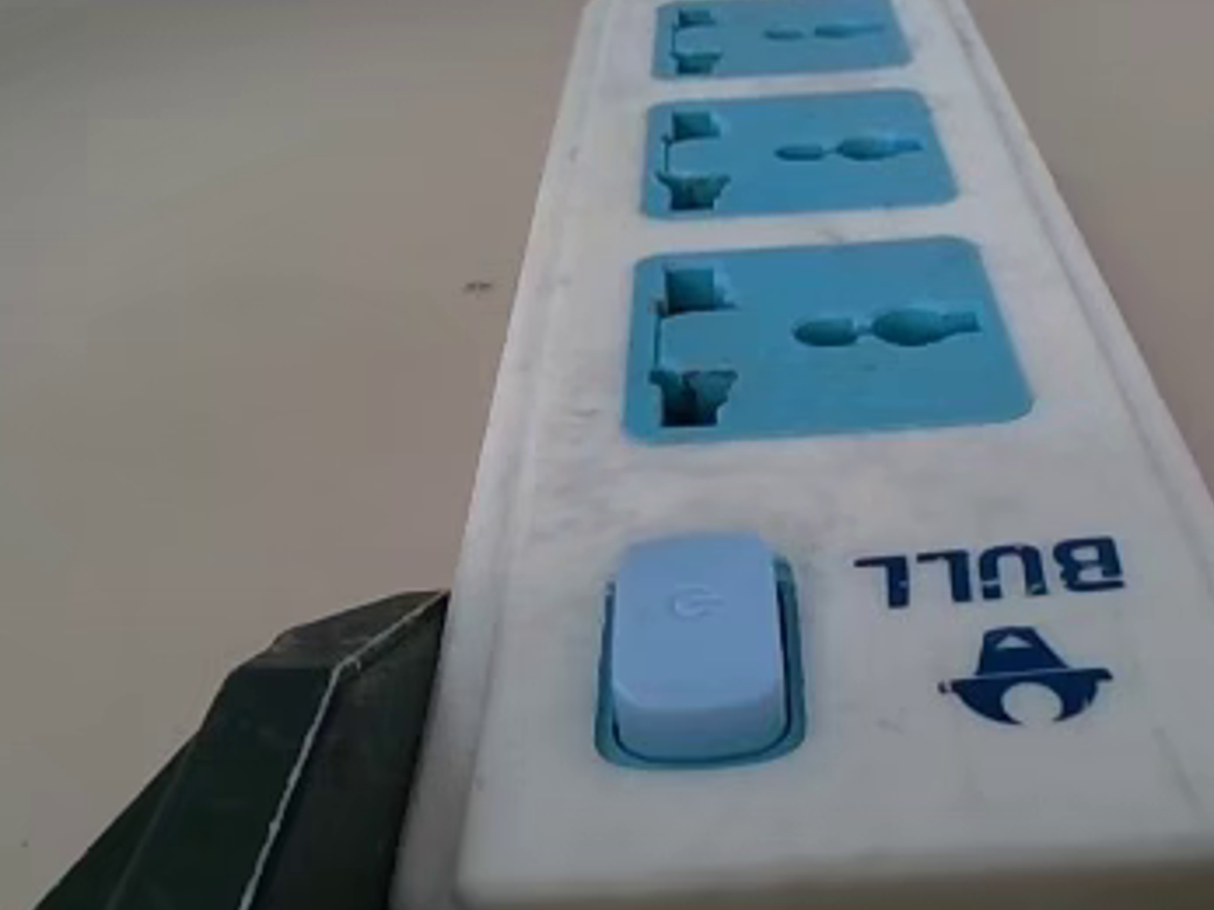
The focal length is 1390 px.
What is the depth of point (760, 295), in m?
0.125
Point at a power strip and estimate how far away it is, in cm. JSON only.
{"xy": [879, 754], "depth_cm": 7.8}
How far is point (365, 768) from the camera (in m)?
0.074
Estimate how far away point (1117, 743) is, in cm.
7.8
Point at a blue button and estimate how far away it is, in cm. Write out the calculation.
Position in the image: (694, 659)
Endpoints: (610, 647), (781, 647)
Span in pixels = 781 - 610 = 171 px
True span ~ 1.0 cm
Distance from the camera = focal length * true span / span in pixels = 1390 * 1.0 / 171 = 8.1 cm
